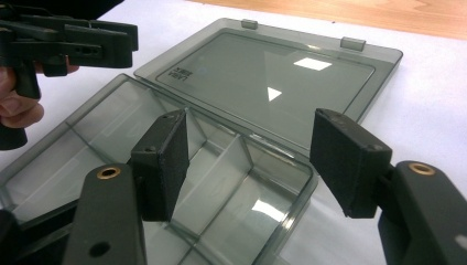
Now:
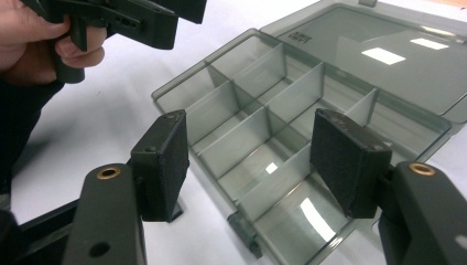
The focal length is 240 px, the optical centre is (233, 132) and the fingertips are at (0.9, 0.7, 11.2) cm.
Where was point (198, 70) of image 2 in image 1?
[60, 134]
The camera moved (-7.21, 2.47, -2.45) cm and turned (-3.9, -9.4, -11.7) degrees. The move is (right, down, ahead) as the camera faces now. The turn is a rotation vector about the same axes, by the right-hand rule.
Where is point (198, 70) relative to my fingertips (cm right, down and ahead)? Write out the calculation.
Match in image 1: (60, 134)
Lens distortion: small
Corrected for the turn = (60, 134) rotated by (3.9, 9.4, 11.7) degrees = (117, 90)
Shift in x = 117 - 198 = -81 px
Pixels from centre = 117 - 233 = -116 px
Depth = (focal length × move right - pixels from centre × move ahead) / shift = (240 × (-7.21) - (-116) × (-2.45)) / (-81) = (-1730.4 - 284.2) / (-81) = -2014.6 / (-81) = 24.9 cm
Right of the camera = (x - centre x) × depth / focal length = (198 - 233) × 24.9 / 240 = -3.6 cm
Down from the camera = (y - centre y) × depth / focal length = (70 - 132) × 24.9 / 240 = -6.4 cm
Offset = (right, down, depth) - fingertips = (-3.6, -6.4, 24.9) - (0.9, 0.7, 11.2) = (-4.5, -7.1, 13.7) cm
Would the fingertips close on that exact spot? no
